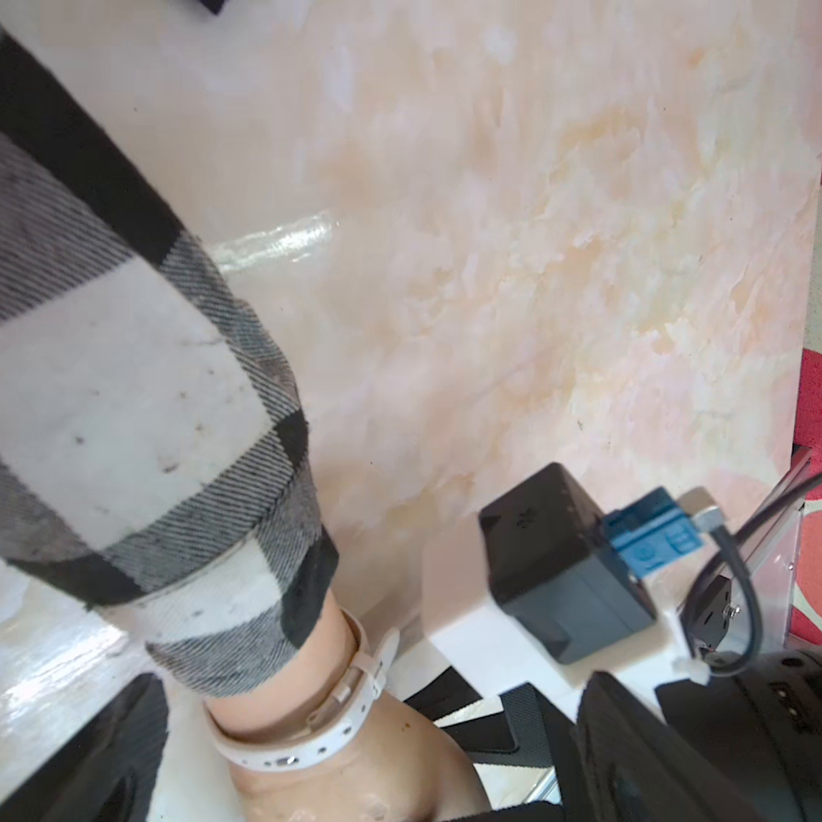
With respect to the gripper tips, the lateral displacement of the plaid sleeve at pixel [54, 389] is 50 mm left.
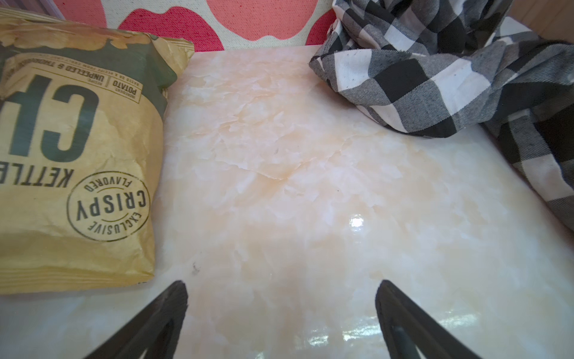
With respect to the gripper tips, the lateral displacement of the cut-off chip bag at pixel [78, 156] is 132 mm left.
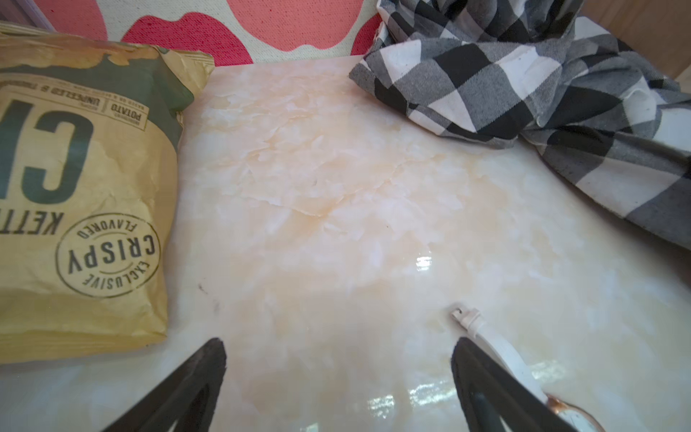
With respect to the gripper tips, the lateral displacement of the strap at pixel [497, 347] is 91 mm right.
